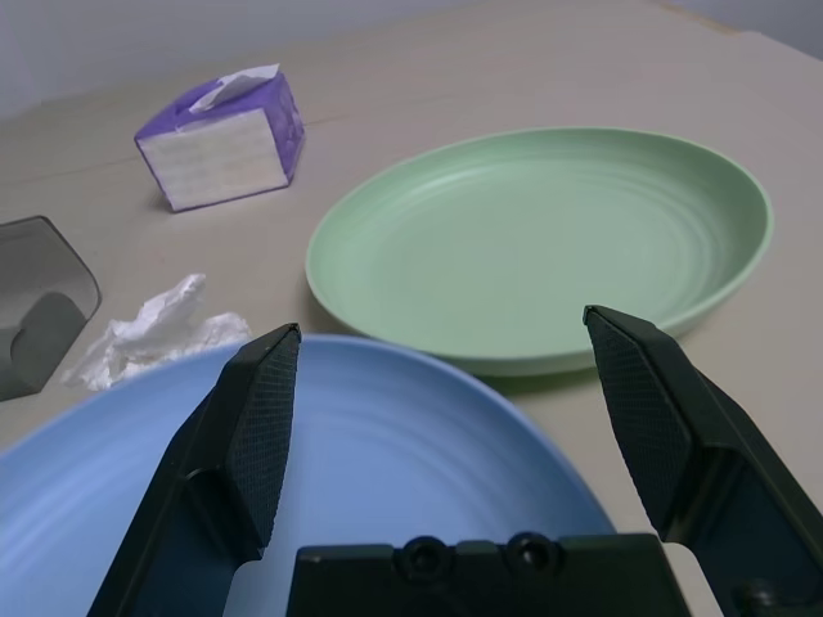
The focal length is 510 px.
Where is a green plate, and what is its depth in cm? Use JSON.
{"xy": [470, 256], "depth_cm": 25.9}
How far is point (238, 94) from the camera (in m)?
0.371
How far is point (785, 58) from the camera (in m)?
0.382
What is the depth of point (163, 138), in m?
0.356
